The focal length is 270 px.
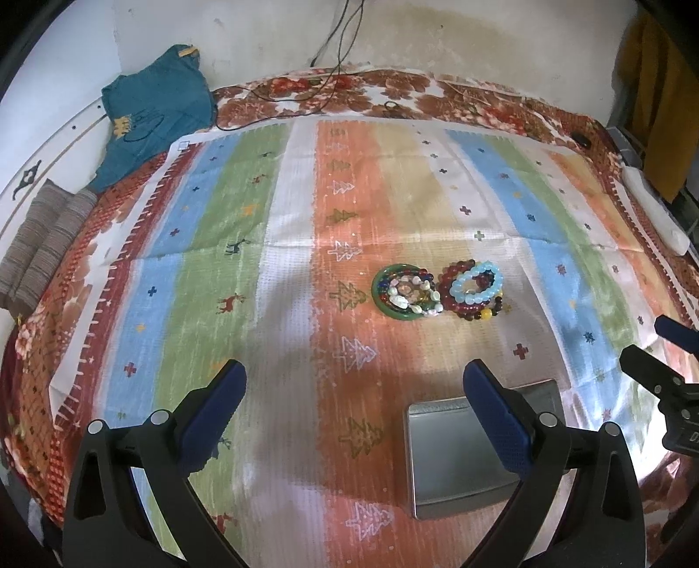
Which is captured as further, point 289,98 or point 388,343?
point 289,98

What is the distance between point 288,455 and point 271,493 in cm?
4.2

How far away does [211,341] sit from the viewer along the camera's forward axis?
261 millimetres

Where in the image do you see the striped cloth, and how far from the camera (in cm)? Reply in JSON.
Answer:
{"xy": [280, 245], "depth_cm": 33.7}

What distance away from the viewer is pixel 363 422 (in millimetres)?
223

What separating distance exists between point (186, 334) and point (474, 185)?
1.643 feet

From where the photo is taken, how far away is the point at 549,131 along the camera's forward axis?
2.044 feet

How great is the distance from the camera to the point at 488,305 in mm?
295

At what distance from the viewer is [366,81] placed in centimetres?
67.6

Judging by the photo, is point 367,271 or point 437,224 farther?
point 437,224

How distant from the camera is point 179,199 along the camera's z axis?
407mm

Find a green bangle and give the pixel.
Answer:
[404, 291]

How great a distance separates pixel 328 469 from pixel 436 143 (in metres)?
0.608

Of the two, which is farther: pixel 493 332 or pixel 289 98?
pixel 289 98

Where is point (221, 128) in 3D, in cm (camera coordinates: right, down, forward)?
(-35.6, -42.9, 56.3)

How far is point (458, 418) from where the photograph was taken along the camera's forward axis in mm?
221

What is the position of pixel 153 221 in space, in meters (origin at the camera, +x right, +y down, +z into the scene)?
(-0.364, -0.121, 0.376)

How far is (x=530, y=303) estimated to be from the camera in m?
0.294

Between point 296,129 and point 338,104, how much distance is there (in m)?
0.190
